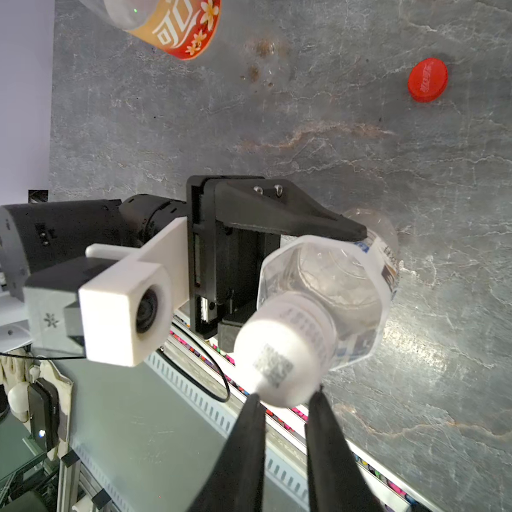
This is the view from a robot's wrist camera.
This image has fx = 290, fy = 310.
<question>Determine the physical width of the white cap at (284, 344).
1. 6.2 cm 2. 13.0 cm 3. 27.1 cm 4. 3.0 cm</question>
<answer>4</answer>
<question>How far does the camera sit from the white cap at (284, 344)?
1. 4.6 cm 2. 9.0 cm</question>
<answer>2</answer>
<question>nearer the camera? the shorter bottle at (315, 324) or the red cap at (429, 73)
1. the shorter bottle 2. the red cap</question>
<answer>1</answer>
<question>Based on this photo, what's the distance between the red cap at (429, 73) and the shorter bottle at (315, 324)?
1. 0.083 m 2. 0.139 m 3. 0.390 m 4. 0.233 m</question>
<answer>4</answer>
